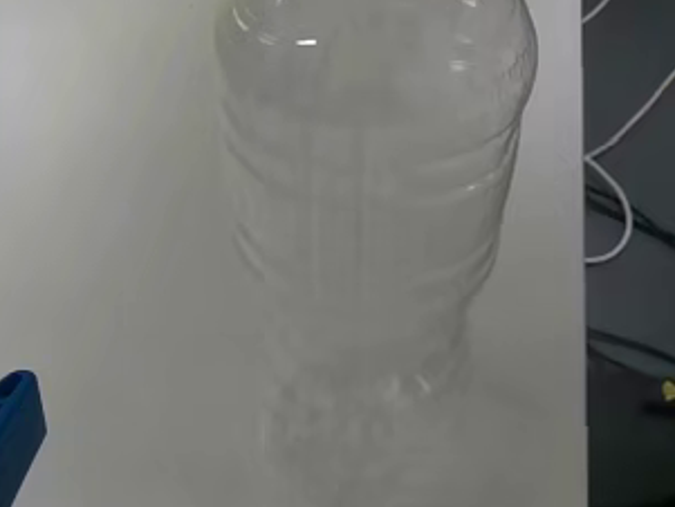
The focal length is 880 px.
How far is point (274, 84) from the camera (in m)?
0.16
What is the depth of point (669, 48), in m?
1.70
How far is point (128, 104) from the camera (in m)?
0.40
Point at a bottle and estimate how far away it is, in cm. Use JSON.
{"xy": [375, 86], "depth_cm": 15.7}
